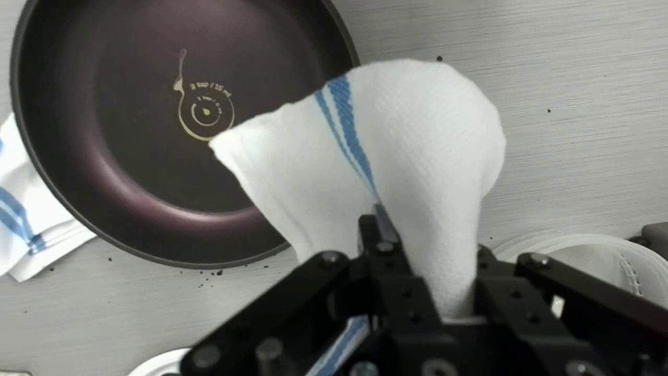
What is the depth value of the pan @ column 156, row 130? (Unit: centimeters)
Roughly 40.6 centimeters

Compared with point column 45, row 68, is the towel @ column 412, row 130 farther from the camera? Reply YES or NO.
NO

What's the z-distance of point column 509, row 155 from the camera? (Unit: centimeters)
Roughly 43.6 centimeters

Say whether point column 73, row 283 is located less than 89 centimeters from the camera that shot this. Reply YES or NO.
YES

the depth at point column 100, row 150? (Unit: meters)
Roughly 0.407 meters

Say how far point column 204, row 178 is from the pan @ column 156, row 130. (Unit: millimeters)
Roughly 69 millimeters

